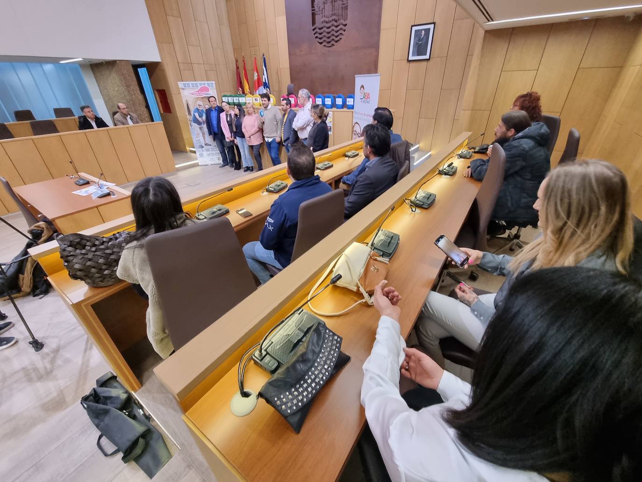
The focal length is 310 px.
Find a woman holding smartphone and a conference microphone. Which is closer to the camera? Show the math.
Woman holding smartphone: pixel (561, 242), depth ≈ 102.0 cm
Conference microphone: pixel (248, 396), depth ≈ 80.9 cm
Compare the depths: 80.9 < 102.0
Closer to the camera: conference microphone
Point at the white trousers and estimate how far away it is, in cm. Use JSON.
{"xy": [449, 323], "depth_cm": 125.8}
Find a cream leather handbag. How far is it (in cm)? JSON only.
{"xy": [355, 274], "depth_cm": 111.7}
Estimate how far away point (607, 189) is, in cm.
94.7
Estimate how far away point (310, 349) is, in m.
0.835
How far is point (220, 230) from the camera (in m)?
1.316
